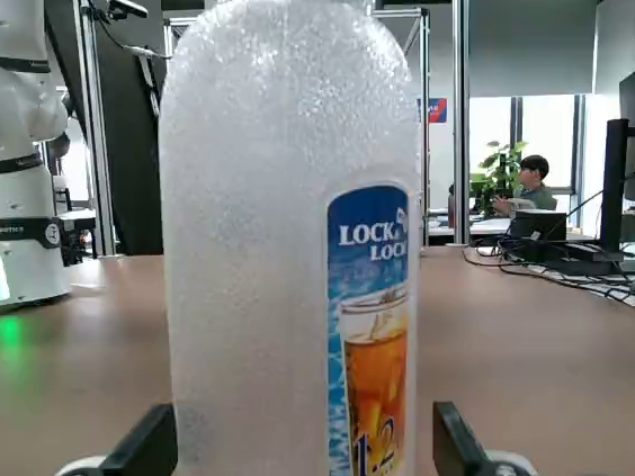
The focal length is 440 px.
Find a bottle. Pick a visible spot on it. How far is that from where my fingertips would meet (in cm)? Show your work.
Where the fingertips would meet: at (308, 406), depth: about 15.6 cm
Bottle: at (280, 275), depth: about 11.9 cm
Forward = object depth - fingertip depth = 11.9 - 15.6 = -3.7 cm
Right of the fingertips: about -0.5 cm
Down from the fingertips: about -4.9 cm
Total distance = sqrt(forward^2 + right^2 + down^2) = sqrt((-3.7)^2 + (-0.5)^2 + (-4.9)^2) = 6.2 cm
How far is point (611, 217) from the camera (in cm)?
93.9
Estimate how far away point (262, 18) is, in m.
0.114
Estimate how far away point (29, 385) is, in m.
0.412
